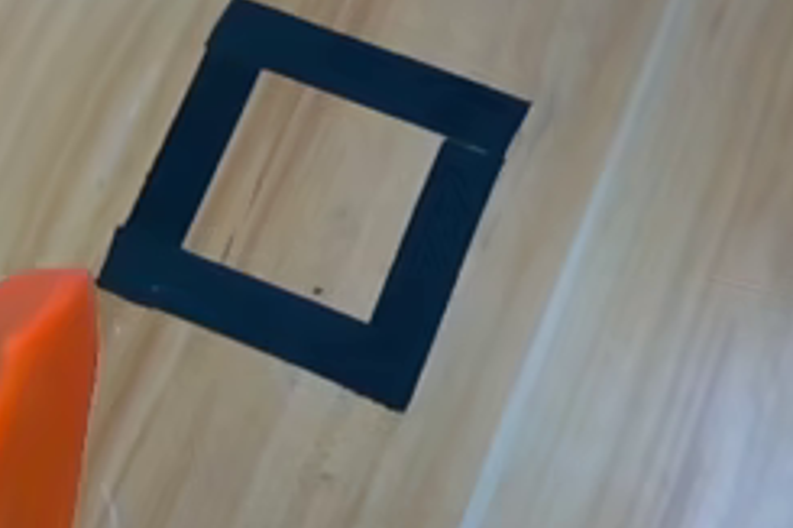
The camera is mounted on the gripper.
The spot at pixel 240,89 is 0.0 in above the table.
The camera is 14.5 in above the table.
